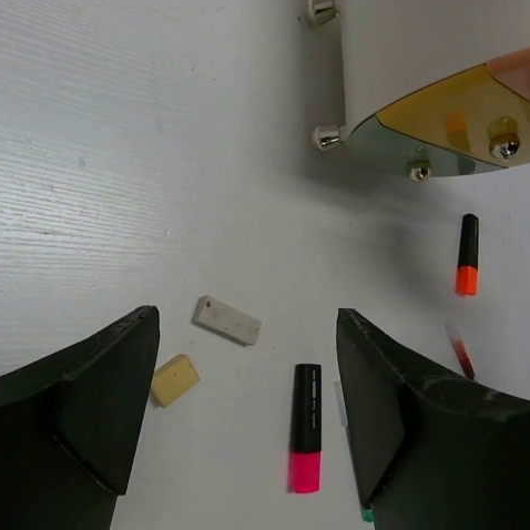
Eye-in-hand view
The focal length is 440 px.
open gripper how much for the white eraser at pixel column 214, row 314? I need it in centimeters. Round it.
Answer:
2 cm.
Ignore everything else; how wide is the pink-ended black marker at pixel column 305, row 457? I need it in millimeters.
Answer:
24 mm.
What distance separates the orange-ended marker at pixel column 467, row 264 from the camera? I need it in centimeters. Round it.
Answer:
54 cm.
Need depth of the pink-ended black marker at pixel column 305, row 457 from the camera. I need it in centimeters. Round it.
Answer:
36 cm.
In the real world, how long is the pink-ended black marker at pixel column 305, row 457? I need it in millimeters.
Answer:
104 mm.
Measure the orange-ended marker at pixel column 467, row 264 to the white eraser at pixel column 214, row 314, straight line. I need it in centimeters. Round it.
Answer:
37 cm.
